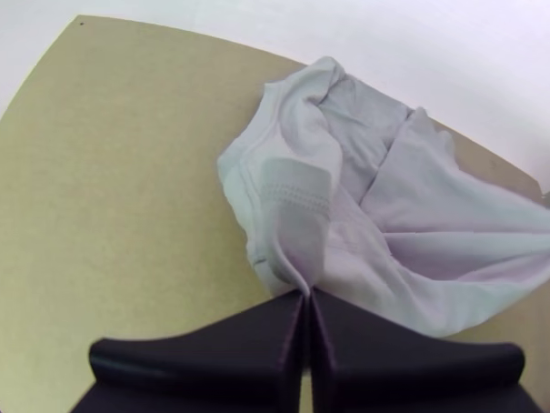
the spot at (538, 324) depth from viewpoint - 45 cm.
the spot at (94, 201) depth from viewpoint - 28 cm.
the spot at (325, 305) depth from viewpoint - 8 cm.
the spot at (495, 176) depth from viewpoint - 60 cm.
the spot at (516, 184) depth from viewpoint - 64 cm.
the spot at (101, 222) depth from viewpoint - 27 cm.
